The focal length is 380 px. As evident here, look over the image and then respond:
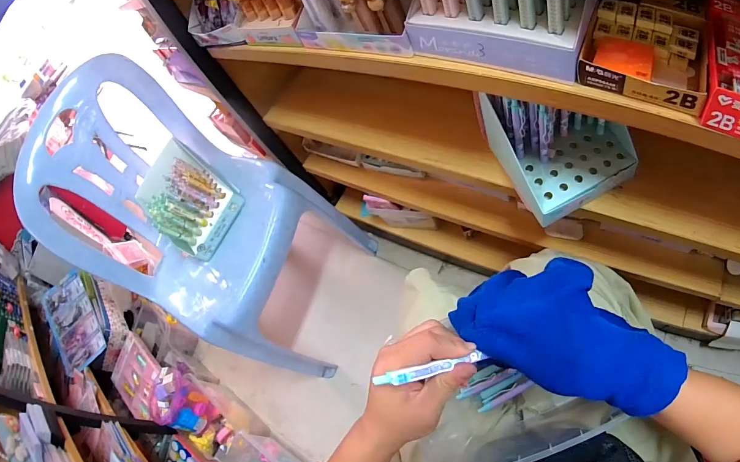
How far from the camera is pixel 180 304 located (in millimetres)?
708

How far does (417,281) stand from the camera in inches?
21.74

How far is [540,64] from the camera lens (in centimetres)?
26.3

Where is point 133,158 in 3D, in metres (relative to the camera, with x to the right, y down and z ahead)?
(-0.602, -0.149, 0.793)

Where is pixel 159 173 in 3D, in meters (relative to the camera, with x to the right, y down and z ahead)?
(-0.462, -0.104, 0.715)

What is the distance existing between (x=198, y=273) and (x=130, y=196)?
28.4 centimetres

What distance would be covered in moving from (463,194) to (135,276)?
819mm

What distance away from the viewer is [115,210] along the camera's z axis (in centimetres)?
76.9

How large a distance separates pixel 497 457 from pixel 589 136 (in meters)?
0.412

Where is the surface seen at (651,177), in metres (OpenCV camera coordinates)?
(0.369, -0.063, 0.394)

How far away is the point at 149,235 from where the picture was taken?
0.827 meters

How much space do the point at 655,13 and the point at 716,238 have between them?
1.000ft

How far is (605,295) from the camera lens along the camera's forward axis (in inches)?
16.38

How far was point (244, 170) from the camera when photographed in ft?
2.618

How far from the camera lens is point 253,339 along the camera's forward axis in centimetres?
70.9

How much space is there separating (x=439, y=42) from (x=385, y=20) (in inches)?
2.87

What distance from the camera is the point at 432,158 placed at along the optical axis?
558mm
